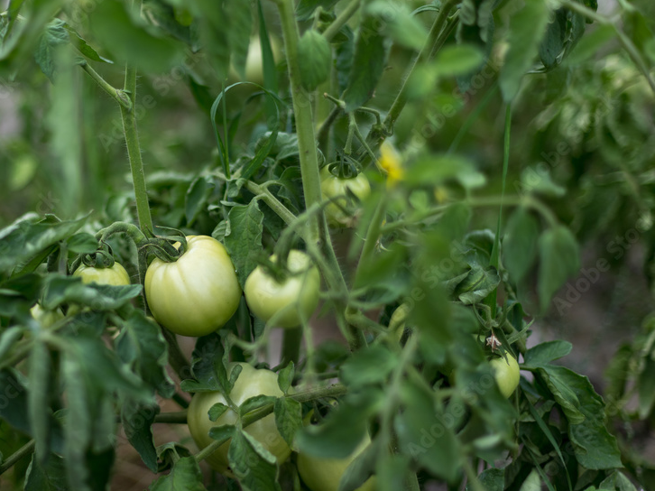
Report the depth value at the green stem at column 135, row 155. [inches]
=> 26.4 inches.
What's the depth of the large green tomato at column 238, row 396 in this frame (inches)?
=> 26.8 inches.
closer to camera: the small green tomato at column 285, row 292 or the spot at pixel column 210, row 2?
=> The spot at pixel column 210, row 2.
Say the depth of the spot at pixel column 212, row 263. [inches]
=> 25.6 inches.
